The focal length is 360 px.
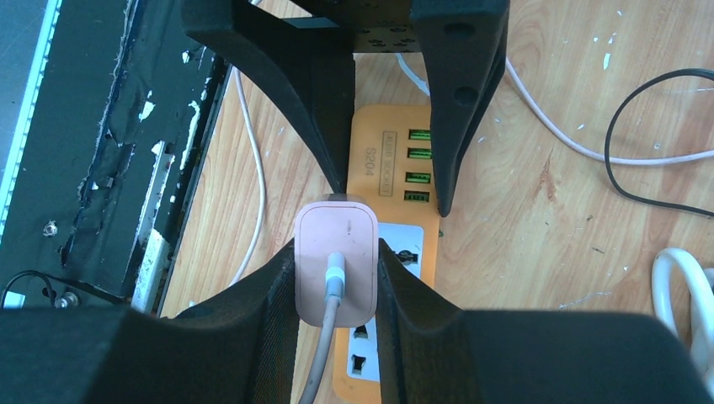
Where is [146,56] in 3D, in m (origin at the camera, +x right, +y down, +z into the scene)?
(-0.137, -0.095, 0.237)

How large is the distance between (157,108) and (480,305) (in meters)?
0.24

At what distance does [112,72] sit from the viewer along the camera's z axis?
0.783ft

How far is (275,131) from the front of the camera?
0.741ft

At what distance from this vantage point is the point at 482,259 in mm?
210

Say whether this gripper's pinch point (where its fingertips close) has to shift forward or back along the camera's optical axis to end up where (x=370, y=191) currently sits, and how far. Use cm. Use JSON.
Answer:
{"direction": "forward", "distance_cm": 3.8}

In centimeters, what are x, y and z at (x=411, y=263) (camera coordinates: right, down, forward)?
(2.9, 3.2, 18.5)

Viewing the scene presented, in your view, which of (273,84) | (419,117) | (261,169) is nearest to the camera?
(273,84)

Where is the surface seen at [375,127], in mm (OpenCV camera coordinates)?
(11, -37, 186)

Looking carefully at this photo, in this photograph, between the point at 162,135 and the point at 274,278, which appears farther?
the point at 162,135

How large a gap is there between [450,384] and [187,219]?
0.736 ft

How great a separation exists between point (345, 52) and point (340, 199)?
0.09 m

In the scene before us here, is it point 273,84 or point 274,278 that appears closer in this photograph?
point 274,278

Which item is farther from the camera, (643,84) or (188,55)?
(188,55)

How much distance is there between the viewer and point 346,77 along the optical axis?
18.4cm

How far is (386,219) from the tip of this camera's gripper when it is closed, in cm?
4.5

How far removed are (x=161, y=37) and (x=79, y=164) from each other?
0.10 metres

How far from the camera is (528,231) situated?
8.11 inches

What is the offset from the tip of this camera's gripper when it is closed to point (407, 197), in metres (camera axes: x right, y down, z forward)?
(0.033, -0.021, 0.035)

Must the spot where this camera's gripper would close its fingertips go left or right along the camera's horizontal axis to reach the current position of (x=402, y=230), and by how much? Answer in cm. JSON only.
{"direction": "right", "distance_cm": 3.1}

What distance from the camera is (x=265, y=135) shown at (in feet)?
0.74

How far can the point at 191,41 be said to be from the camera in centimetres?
23.3

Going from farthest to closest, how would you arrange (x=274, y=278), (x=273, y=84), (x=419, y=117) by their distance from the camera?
1. (x=419, y=117)
2. (x=273, y=84)
3. (x=274, y=278)

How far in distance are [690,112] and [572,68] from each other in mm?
65

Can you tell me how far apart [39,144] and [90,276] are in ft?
0.32

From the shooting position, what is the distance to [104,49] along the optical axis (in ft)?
0.78

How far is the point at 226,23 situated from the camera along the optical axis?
0.341ft
